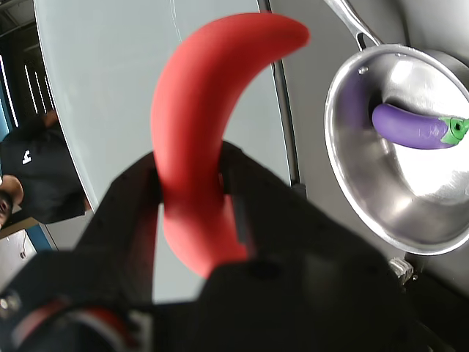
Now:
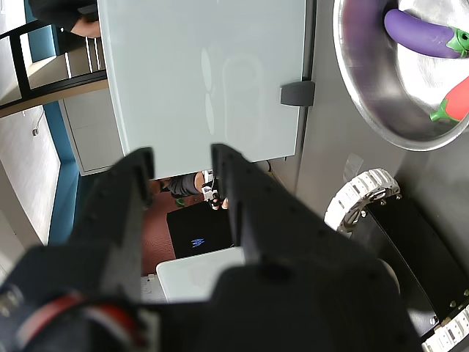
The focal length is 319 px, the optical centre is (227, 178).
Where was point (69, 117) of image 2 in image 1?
[54, 238]
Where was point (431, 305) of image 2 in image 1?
out of view
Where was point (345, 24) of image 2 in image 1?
[337, 140]
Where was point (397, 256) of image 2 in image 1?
[426, 331]
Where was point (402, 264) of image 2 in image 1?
[432, 336]
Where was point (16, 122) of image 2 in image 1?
[2, 248]
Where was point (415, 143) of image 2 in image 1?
[429, 246]
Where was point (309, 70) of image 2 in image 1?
[296, 171]
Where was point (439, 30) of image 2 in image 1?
[431, 124]
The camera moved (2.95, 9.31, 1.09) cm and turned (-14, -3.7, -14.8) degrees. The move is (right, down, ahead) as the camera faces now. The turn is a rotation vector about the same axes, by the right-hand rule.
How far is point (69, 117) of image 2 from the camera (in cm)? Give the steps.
Same point in image 1: (54, 238)
Lens distortion: too large to triangulate
Depth by eye ≈ 281.8 cm
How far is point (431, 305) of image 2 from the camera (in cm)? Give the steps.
Same point in image 1: out of view, so can't triangulate
Depth by eye ≈ 24.6 cm
